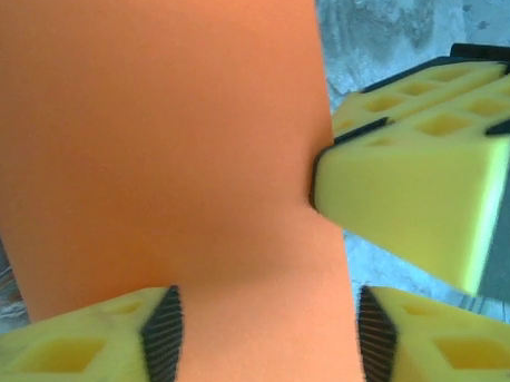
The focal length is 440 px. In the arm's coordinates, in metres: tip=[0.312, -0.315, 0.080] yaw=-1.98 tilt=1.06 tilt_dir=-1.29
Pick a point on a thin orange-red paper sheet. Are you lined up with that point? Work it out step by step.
Thin orange-red paper sheet: pixel (123, 26)
Where the gripper would land if it went straight down: (237, 305)
Offset right in the image ~ -0.032 m
Offset up in the image ~ 0.055 m
Image right, in the arm's axes = (cos(yaw), sin(yaw)) = (cos(-1.98), sin(-1.98)) = (-0.398, -0.917)
Image up, in the arm's axes = (-sin(yaw), cos(yaw)) = (0.917, -0.398)
Move = offset right * image right + offset up * image up = -0.032 * (-0.398, -0.917) + 0.055 * (0.917, -0.398) = (0.063, 0.007) m
Goal = tip + move = (0.312, -0.315) + (0.063, 0.007) = (0.375, -0.308) m
Distance to move = sqrt(0.063**2 + 0.007**2) = 0.063 m
Lined up (within 0.02 m)? 0.063 >= 0.02, so no
